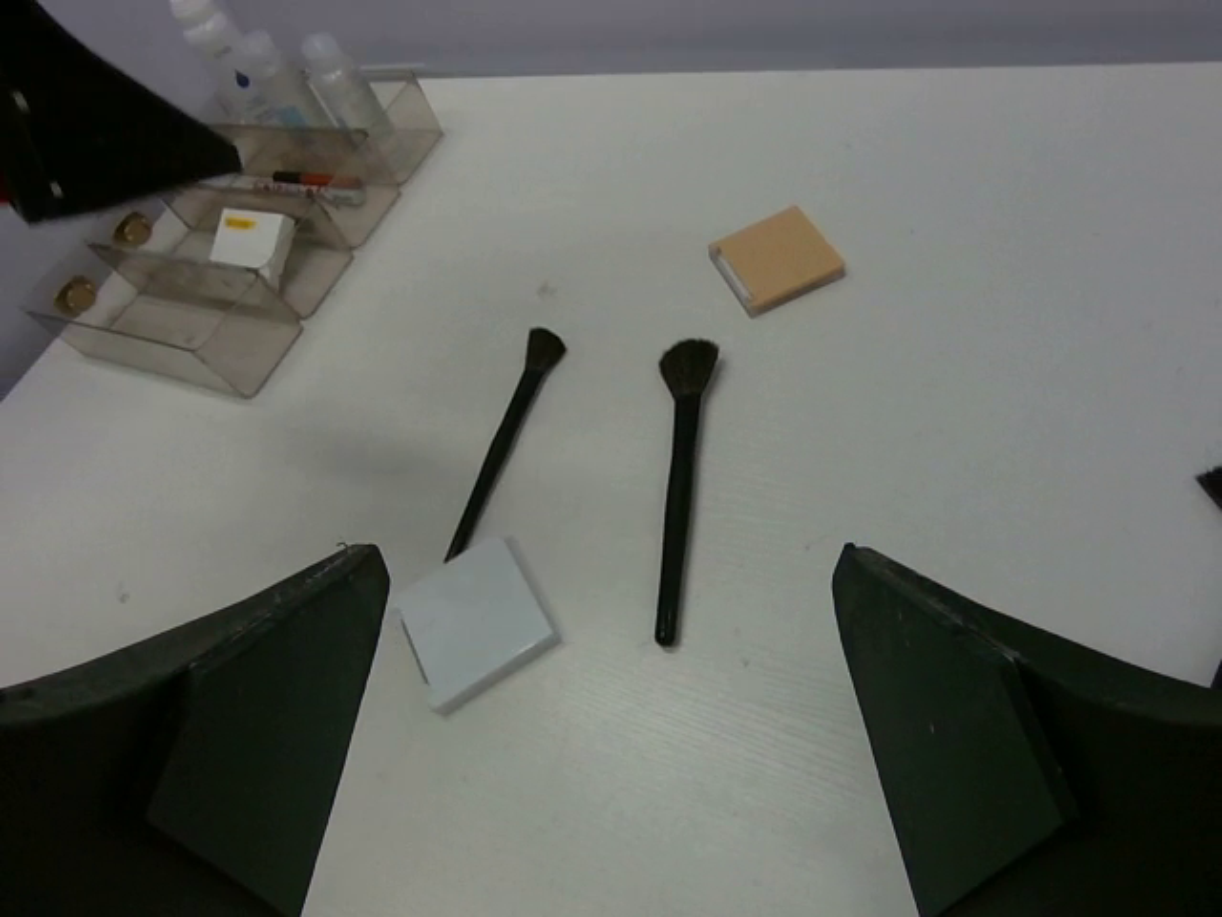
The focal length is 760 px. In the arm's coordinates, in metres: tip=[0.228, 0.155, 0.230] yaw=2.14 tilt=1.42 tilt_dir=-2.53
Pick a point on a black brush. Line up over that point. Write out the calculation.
Black brush: pixel (545, 348)
Spot straight below the gripper: (747, 769)
Error right in the image ≈ -0.108 m
Error up in the image ≈ 0.266 m
Image right, in the arm's axes = (cos(yaw), sin(yaw)) = (cos(2.14), sin(2.14)) = (-0.539, 0.842)
Image up, in the arm's axes = (-sin(yaw), cos(yaw)) = (-0.842, -0.539)
Move = error right · image right + error up · image up = -0.108 · (-0.539, 0.842) + 0.266 · (-0.842, -0.539) = (-0.166, -0.234) m
New position = tip + move = (0.228, 0.155) + (-0.166, -0.234) = (0.062, -0.079) m
Length of the move = √((-0.166)² + (-0.234)²) = 0.287 m
Lined up to begin with (within 0.02 m)? 0.287 ≥ 0.02, so no
